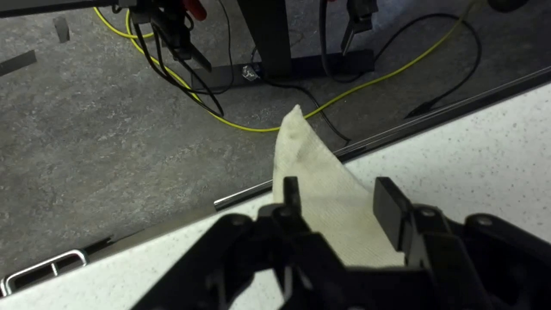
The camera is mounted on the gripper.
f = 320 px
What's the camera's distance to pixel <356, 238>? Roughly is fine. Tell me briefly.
I'd estimate 21 centimeters.

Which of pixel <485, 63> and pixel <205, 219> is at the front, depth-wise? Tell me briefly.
Pixel <205, 219> is nearer the lens.

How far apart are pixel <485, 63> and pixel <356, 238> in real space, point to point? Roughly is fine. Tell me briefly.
About 117 centimeters apart.

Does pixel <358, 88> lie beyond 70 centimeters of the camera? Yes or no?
yes

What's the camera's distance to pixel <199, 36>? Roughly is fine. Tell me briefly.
Estimated at 119 centimeters.

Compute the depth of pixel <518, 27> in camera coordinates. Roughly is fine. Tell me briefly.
Looks like 109 centimeters.

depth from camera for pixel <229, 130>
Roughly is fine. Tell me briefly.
Estimated at 114 centimeters.

